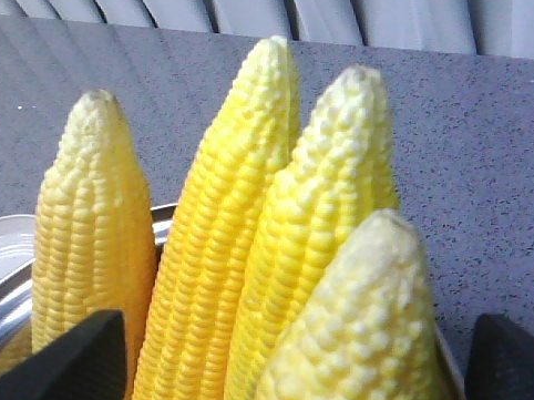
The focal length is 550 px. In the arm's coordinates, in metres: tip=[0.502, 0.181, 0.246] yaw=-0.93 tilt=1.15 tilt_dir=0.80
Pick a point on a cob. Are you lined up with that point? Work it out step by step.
Cob: pixel (94, 240)
Where the gripper would land if it went straight down: (301, 354)
Error right in the picture ≈ -0.084 m
Error up in the picture ≈ 0.069 m
Picture right, in the arm's axes = (cos(yaw), sin(yaw)) = (cos(-0.93), sin(-0.93)) = (0.598, -0.802)
Picture up, in the arm's axes = (-sin(yaw), cos(yaw)) = (0.802, 0.598)
Move = error right × picture right + error up × picture up = -0.084 × (0.598, -0.802) + 0.069 × (0.802, 0.598) = (0.005, 0.109) m
New position = tip + move = (0.502, 0.181) + (0.005, 0.109) = (0.507, 0.290) m
Distance to move = √(0.005² + 0.109²) = 0.109 m
Lined up (within 0.02 m)? 0.109 ≥ 0.02, so no
